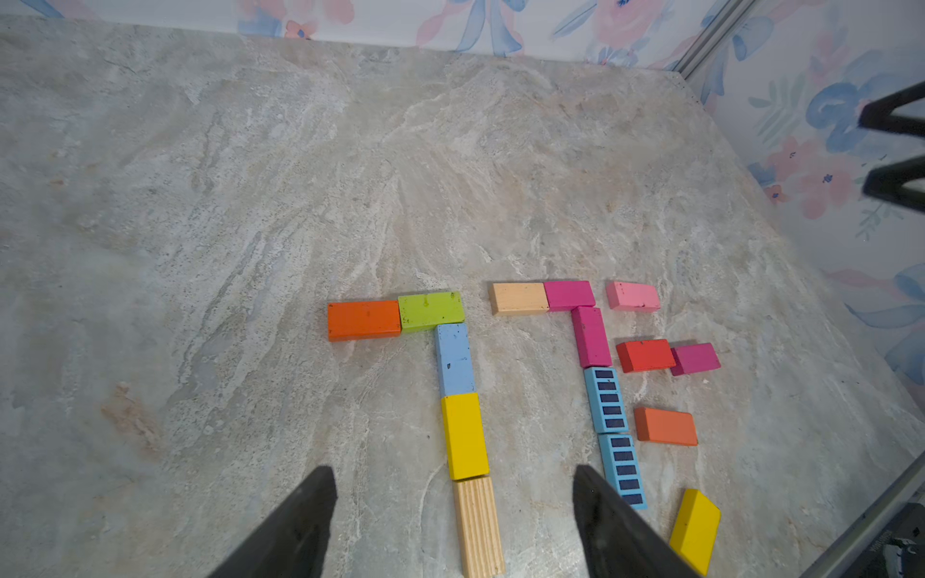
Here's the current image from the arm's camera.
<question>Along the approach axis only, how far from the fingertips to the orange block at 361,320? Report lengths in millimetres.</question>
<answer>Around 179 millimetres.</answer>
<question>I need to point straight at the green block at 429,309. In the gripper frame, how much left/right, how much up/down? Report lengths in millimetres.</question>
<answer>25 millimetres to the left; 60 millimetres down.</answer>
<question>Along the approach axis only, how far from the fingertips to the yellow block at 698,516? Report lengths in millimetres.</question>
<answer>Around 115 millimetres.</answer>
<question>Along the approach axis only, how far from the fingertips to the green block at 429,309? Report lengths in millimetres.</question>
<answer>Around 200 millimetres.</answer>
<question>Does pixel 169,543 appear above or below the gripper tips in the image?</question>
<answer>Below.</answer>
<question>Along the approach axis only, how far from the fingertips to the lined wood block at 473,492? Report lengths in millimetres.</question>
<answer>Around 98 millimetres.</answer>
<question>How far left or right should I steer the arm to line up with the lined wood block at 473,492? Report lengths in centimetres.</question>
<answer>1.4 centimetres to the right.</answer>
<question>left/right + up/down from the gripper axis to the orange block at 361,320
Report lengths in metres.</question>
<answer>0.082 metres to the left; 0.058 metres down.</answer>
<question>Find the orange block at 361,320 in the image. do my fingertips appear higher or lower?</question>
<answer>Lower.</answer>
